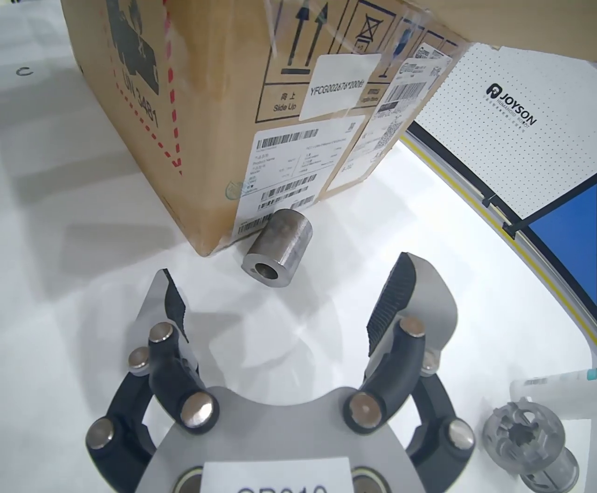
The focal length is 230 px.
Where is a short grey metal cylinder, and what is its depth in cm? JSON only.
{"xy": [272, 261], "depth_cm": 15.8}
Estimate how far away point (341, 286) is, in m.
0.20
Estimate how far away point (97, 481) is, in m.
0.10
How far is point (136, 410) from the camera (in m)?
0.07
